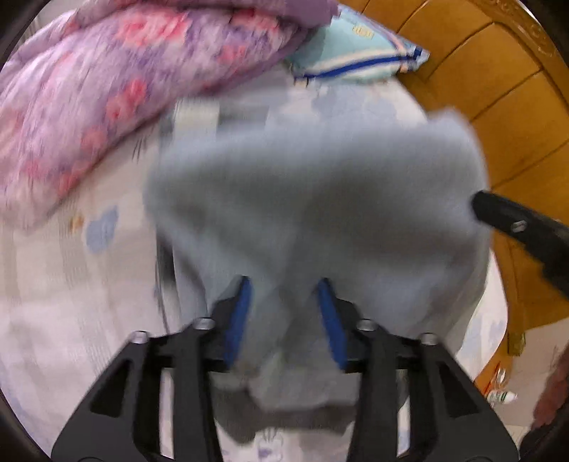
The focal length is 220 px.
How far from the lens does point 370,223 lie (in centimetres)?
13.0

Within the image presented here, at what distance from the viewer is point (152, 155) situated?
0.281 m

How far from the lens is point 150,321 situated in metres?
0.227

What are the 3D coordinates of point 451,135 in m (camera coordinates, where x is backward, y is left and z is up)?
(-0.116, -0.123, 0.072)

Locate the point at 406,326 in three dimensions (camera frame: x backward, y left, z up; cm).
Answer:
(-15.9, -10.6, -8.3)

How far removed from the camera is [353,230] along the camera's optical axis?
0.132 m

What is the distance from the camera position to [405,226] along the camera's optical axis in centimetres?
12.8

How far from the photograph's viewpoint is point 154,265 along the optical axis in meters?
0.246

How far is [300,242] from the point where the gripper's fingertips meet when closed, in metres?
0.030

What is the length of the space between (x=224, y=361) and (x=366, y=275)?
0.108 meters

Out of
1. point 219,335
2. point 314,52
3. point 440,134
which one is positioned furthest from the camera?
point 314,52

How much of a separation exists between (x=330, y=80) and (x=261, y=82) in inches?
6.59

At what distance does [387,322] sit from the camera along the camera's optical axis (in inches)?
6.11

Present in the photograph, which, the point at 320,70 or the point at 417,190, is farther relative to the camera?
the point at 320,70

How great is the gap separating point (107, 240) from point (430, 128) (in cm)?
38.1

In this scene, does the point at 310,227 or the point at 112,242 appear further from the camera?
the point at 112,242

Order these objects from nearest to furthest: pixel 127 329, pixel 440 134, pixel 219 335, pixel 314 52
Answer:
pixel 219 335 < pixel 440 134 < pixel 127 329 < pixel 314 52

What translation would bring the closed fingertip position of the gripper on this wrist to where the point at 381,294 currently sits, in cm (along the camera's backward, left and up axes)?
(-1.5, -7.1, -1.1)

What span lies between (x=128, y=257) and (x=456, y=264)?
37.0 cm

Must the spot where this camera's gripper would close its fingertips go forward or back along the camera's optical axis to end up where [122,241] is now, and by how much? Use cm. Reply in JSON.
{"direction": "forward", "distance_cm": 11.0}

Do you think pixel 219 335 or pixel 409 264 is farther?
pixel 409 264

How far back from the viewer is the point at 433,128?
0.117 meters

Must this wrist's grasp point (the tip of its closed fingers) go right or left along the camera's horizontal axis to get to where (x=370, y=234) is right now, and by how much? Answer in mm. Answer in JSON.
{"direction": "right", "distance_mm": 54}

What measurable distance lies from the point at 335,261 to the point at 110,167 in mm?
357

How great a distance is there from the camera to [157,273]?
0.243 meters

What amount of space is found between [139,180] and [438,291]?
1.280 ft

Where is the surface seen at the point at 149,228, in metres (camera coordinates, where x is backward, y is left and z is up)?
(-0.257, 0.183, 0.005)
